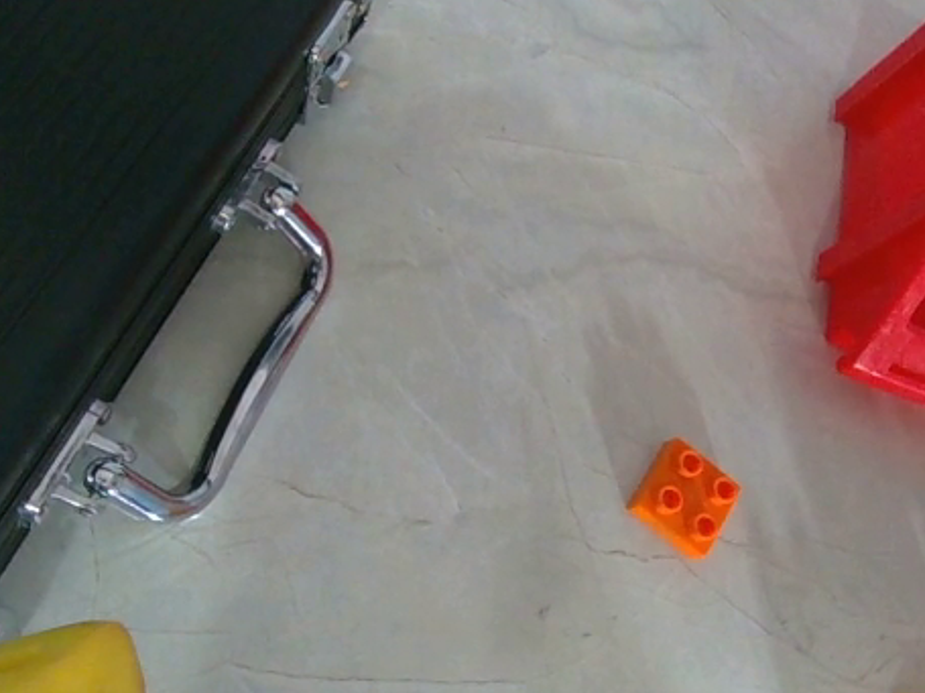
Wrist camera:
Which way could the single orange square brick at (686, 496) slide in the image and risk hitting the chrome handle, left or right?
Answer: left
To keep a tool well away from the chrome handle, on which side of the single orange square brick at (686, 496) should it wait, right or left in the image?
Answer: right
